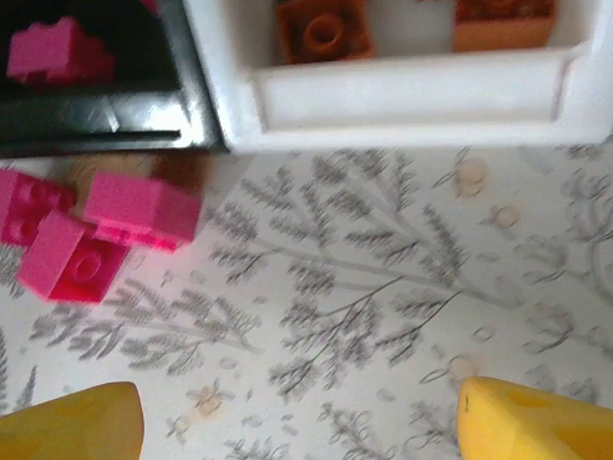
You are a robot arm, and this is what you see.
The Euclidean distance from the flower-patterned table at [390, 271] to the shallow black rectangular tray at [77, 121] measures 13.1 cm.
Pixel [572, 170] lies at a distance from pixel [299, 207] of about 9.9 cm.
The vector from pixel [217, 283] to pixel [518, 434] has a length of 14.3 cm.
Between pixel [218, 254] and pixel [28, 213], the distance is 8.4 cm.
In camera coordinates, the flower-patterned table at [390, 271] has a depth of 18.0 cm.
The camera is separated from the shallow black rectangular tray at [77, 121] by 18.3 cm.
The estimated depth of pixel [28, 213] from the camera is 20.2 cm.
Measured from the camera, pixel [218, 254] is 19.9 cm away.
